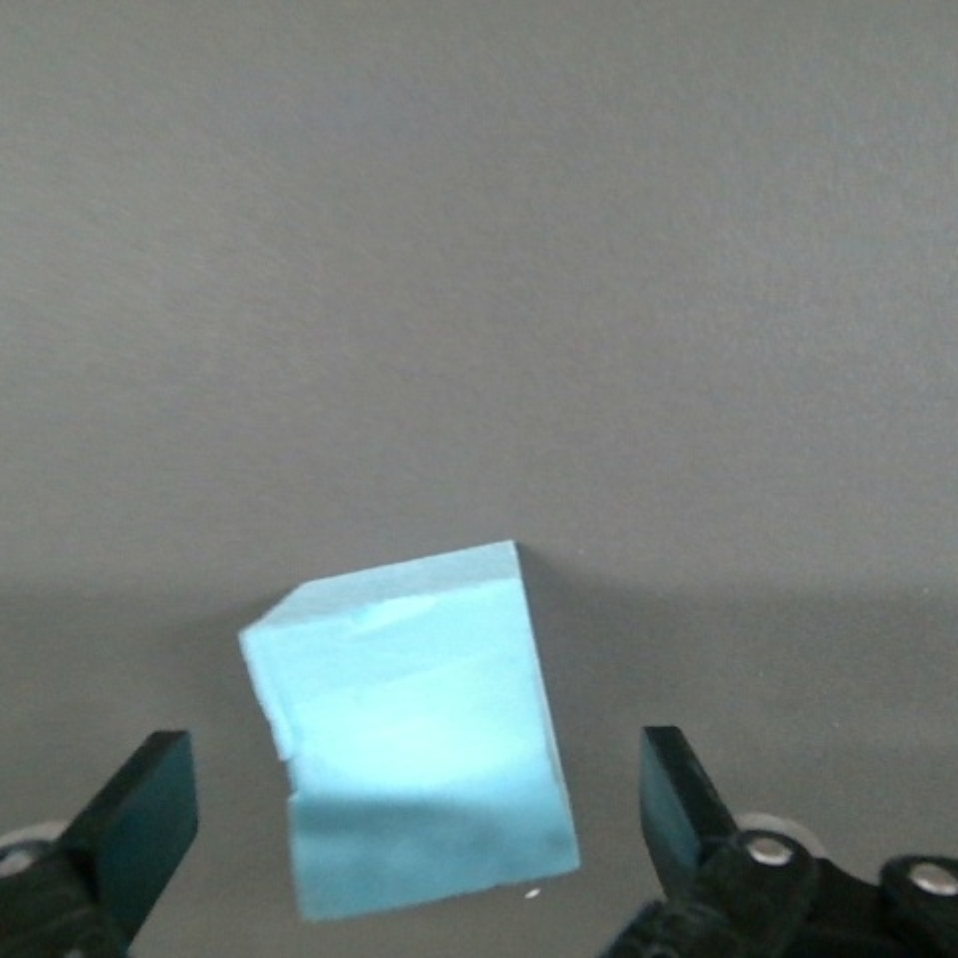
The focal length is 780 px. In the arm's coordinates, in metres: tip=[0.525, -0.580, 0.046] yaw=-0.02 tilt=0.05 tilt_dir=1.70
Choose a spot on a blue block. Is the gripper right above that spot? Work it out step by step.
Blue block: at (394, 673)
Going straight down, the gripper lands at: (420, 780)
Error right in the image ≈ -0.004 m
Error up in the image ≈ 0.025 m
Image right, in the arm's axes = (cos(yaw), sin(yaw)) = (cos(-0.02), sin(-0.02)) = (1.000, -0.020)
Image up, in the arm's axes = (-sin(yaw), cos(yaw)) = (0.020, 1.000)
Move = error right × image right + error up × image up = -0.004 × (1.000, -0.020) + 0.025 × (0.020, 1.000) = (-0.004, 0.025) m
Target = tip + move = (0.525, -0.580) + (-0.004, 0.025) = (0.521, -0.555) m
Distance to move = √((-0.004)² + 0.025²) = 0.025 m
Lined up (within 0.02 m)? 0.025 ≥ 0.02, so no
